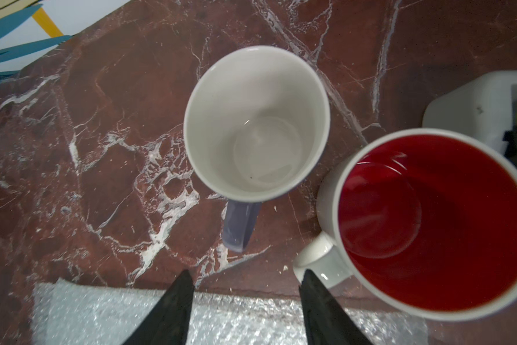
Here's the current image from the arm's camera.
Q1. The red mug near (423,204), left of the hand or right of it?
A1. Right.

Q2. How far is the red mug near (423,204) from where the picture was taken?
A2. 14.8 cm.

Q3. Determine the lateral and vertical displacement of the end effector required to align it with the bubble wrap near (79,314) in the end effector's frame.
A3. Left: 19.1 cm, then down: 15.0 cm.

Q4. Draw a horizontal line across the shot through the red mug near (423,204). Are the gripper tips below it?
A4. Yes.

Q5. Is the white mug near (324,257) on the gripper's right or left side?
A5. Right.

